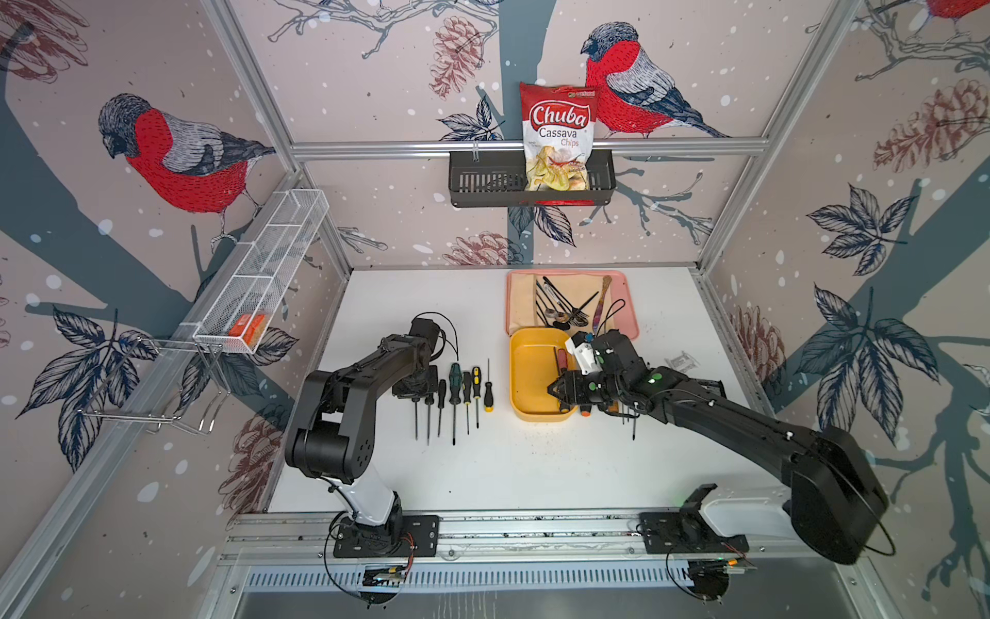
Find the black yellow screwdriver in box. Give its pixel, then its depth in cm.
(467, 398), 92.9 cm
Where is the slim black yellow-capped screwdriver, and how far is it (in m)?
(489, 408), 0.906 m
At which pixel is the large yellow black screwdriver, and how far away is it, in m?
(477, 392), 0.943 m
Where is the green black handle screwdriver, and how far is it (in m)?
(455, 401), 0.918 m
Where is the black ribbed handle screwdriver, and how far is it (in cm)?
(441, 404), 92.4 cm
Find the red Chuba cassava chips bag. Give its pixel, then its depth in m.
(563, 163), 0.869 m
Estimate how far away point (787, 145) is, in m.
0.923
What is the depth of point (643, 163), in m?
1.030
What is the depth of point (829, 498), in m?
0.409
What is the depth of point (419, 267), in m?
1.266
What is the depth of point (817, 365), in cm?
83.4
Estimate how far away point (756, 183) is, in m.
1.007
